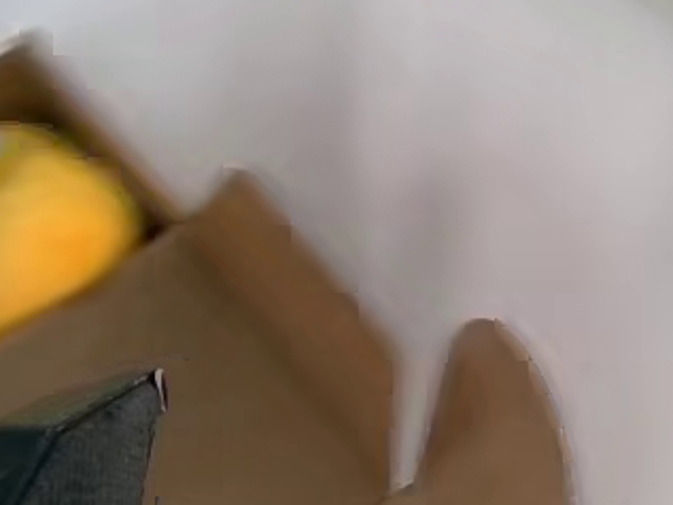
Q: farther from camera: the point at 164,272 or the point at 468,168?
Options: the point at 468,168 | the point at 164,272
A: the point at 468,168
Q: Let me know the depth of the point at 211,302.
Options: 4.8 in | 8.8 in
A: 8.8 in
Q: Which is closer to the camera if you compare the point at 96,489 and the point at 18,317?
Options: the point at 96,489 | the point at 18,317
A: the point at 96,489
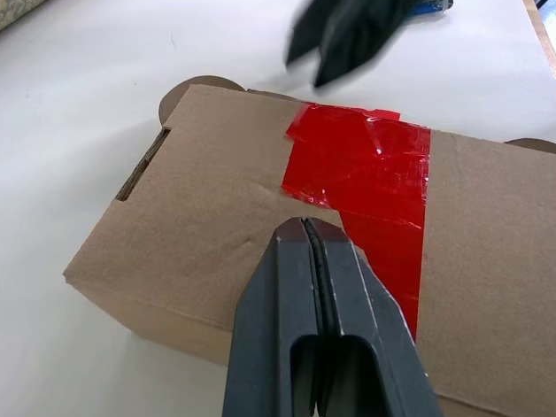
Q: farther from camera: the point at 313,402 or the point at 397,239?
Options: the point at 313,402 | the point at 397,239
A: the point at 397,239
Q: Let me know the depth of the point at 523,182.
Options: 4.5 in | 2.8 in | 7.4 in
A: 4.5 in
